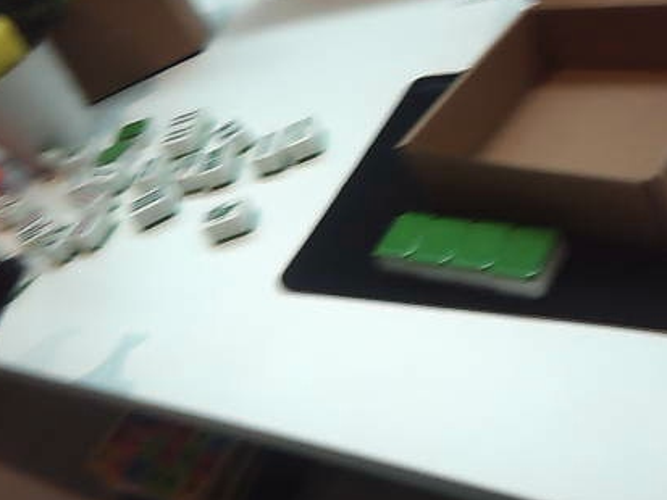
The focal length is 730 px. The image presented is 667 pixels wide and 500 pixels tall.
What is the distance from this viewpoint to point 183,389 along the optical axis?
567 mm

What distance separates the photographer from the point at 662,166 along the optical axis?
1.323ft

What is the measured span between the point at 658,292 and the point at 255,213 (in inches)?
15.32

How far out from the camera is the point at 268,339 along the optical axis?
0.56m

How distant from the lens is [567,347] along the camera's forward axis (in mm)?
426

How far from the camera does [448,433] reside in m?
0.42

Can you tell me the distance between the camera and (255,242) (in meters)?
0.67

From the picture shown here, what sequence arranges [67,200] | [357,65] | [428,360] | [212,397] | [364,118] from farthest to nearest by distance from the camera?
[67,200]
[357,65]
[364,118]
[212,397]
[428,360]

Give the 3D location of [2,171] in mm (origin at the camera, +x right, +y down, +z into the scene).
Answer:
(-480, -113, 1110)

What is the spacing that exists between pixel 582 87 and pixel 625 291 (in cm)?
23.1

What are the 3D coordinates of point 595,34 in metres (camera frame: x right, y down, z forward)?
(0.208, -0.171, 0.584)

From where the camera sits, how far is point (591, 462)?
36.9 cm

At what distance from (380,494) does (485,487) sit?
39.48 inches

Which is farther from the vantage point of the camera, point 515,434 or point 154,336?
point 154,336

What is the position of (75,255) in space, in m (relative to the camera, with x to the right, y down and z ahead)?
(-0.278, 0.007, 0.814)

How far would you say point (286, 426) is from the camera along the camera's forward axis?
488 mm

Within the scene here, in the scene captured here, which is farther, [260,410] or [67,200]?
[67,200]

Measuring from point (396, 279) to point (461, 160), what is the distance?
100 mm

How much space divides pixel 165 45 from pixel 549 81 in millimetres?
658

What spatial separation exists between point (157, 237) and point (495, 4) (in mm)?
430

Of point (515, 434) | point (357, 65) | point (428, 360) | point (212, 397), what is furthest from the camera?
point (357, 65)

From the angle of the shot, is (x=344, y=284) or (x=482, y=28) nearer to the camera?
(x=344, y=284)

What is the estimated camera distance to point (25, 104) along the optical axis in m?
0.96
